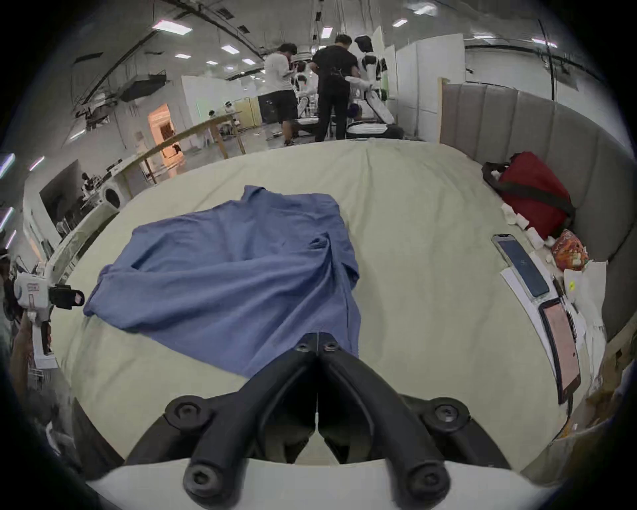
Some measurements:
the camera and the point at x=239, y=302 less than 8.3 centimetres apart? No.
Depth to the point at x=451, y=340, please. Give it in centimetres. About 15.7 centimetres.
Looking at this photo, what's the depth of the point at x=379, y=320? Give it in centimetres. About 18.9 centimetres.
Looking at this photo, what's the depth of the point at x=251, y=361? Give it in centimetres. About 15.9 centimetres.
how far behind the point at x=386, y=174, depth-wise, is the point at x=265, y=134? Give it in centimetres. About 382.3 centimetres.
